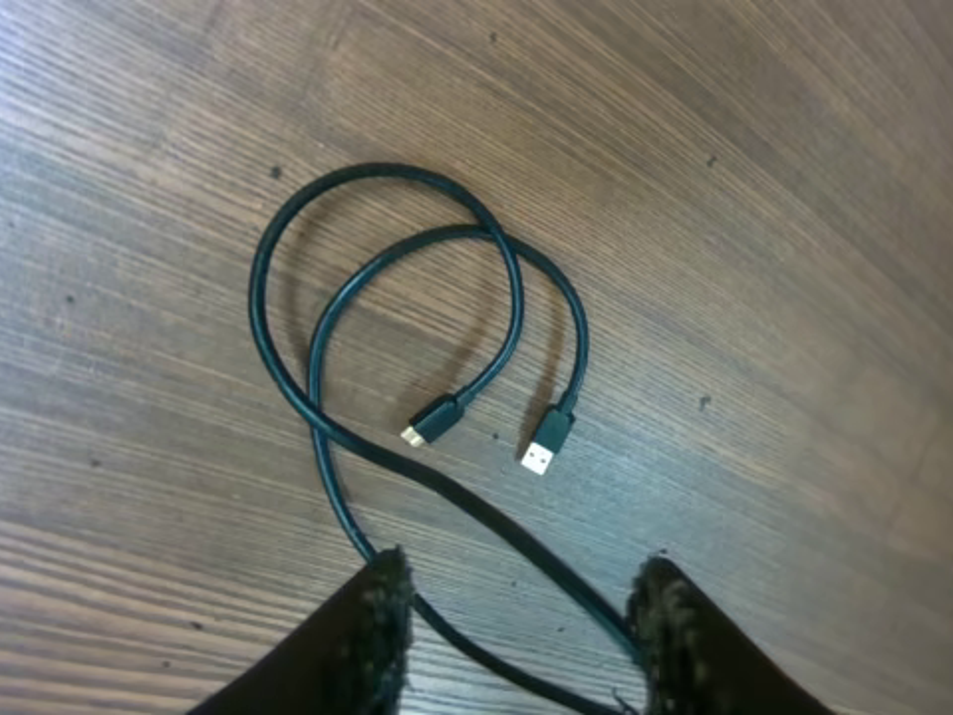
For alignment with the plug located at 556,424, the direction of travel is right.
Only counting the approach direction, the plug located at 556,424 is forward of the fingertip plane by 18.7 centimetres.
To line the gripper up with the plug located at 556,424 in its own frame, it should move 1.1 centimetres right and 8.8 centimetres down.
